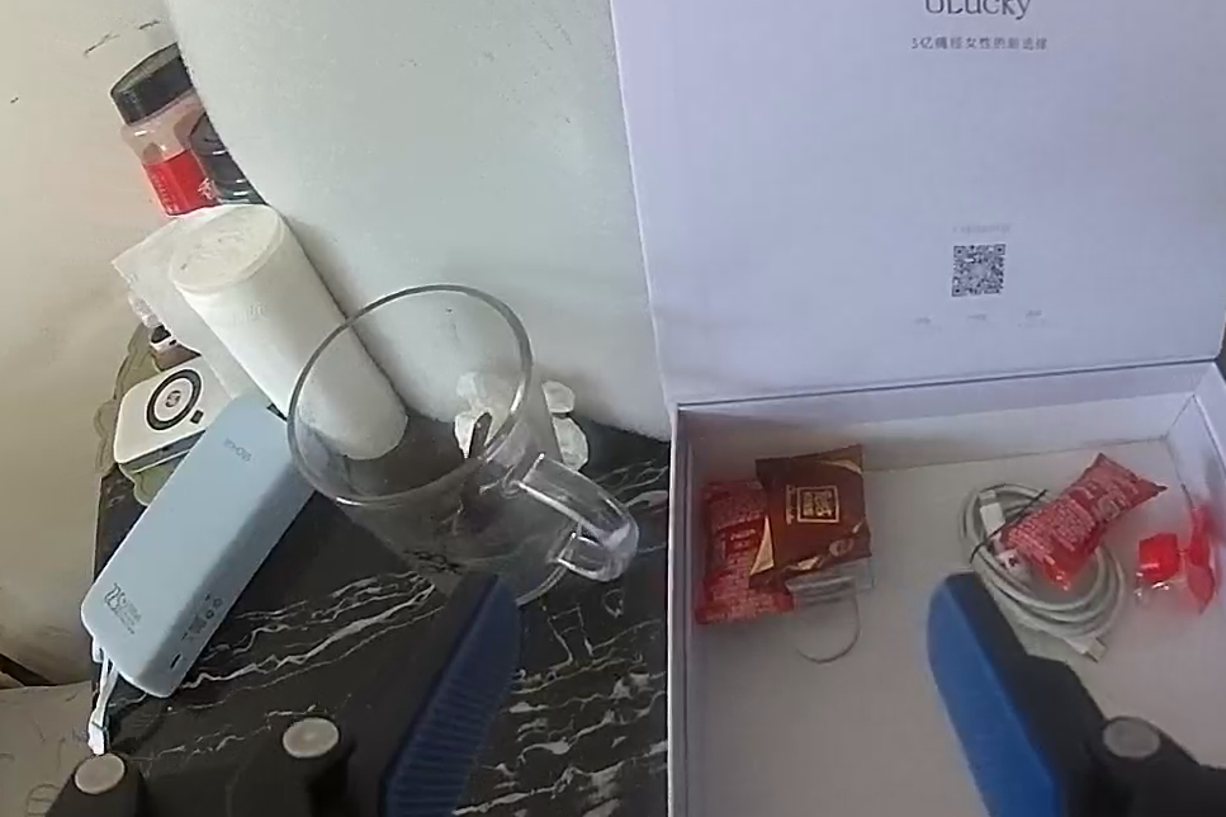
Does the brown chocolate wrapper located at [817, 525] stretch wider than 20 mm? Yep.
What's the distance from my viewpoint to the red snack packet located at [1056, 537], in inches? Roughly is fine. Around 11 in.
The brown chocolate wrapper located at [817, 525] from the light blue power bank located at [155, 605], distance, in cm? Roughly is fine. Around 30 cm.
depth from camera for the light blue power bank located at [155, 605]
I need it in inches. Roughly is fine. Around 11 in.
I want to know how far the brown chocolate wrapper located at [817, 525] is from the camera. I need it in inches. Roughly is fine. Around 11 in.
